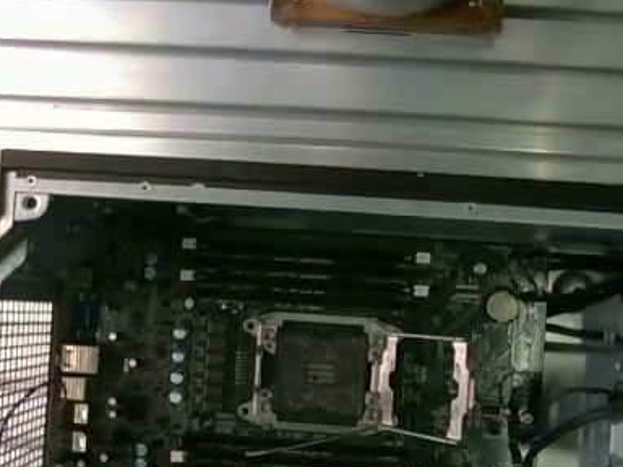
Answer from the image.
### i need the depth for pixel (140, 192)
27.4 centimeters

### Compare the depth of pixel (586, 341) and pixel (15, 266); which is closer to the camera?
pixel (15, 266)

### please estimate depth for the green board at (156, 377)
41.0 centimeters

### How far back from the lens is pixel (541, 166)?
45.0 centimeters

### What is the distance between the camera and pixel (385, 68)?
46.0 centimeters

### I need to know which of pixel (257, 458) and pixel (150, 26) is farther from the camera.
pixel (150, 26)

